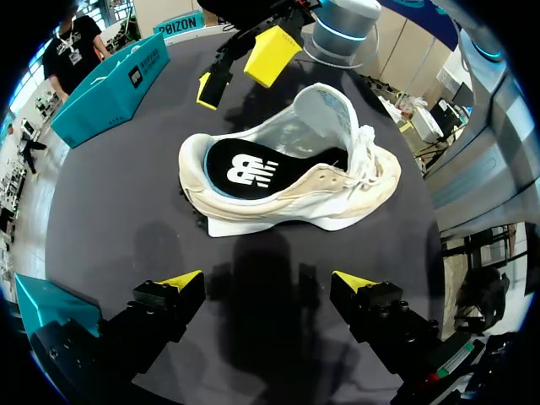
What's the camera depth reading for the white logo located at [245, 169]? Give it in inches. approx. 6.3 in
camera to the shoe located at [287, 177] distance pls
Give it in inches. approx. 7.4 in
Determine whether the spot at [256, 99] or the spot at [258, 251] is closer to the camera. the spot at [258, 251]
I'd like to know the distance between the white logo located at [245, 169] and the shoe located at [287, 177]. Give it in inches. approx. 1.9 in
I need to know which is nearer the camera, the spot at [240, 194] or the spot at [207, 333]. the spot at [240, 194]
does the spot at [312, 232] sit closer to the lens than the spot at [131, 137] does
Return a boolean. true
Distance from the spot at [258, 251] to the spot at [131, 137]? Give it in inches. approx. 13.8 in
